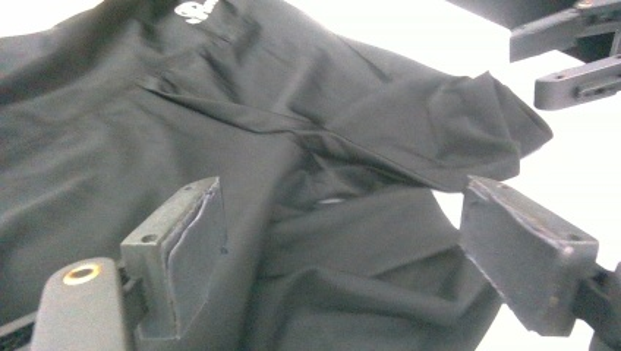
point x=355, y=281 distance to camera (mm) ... 168
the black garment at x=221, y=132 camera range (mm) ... 218
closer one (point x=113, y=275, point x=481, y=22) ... point x=113, y=275
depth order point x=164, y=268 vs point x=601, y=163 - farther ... point x=601, y=163
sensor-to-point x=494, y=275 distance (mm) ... 81
